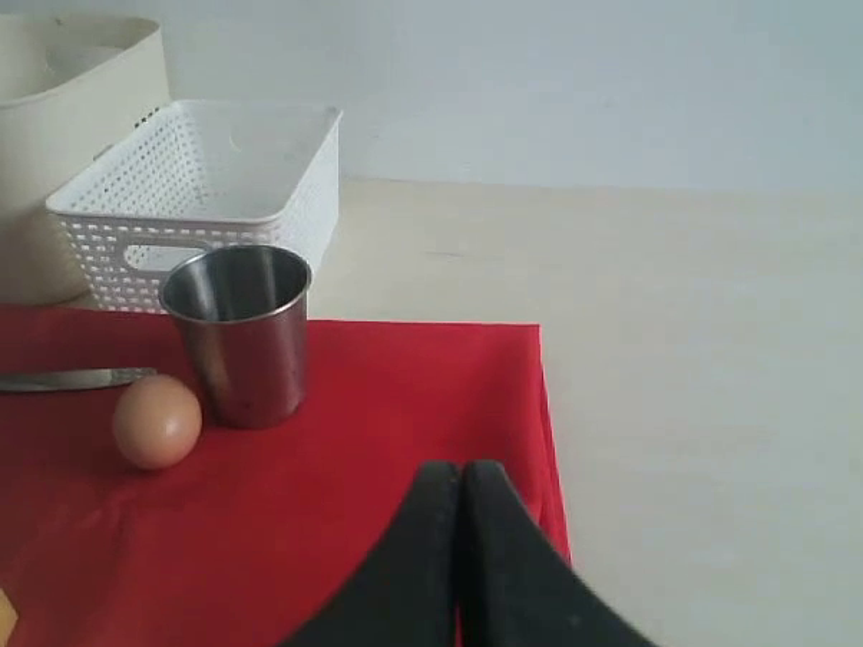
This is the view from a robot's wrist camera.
> how much to nudge the hand left or right for the egg near (158, 412)
(a) 5.8 inches right (b) 5.8 inches left
(b) 5.8 inches left
> The red cloth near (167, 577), relative to the gripper: left side or right side?
(a) right (b) left
(b) left
> Gripper vs the red cloth in the camera picture: move up or move down to point straight at it?
(a) down (b) up
(a) down
> From the tips of the fingers, how far forward along the approach axis is the red cloth?
(a) 3.9 inches (b) 6.3 inches
(b) 6.3 inches
> How far must the end effector move forward until its tips are level with the egg near (158, 412)?
(a) 14.8 inches (b) 8.6 inches (c) 5.0 inches
(b) 8.6 inches
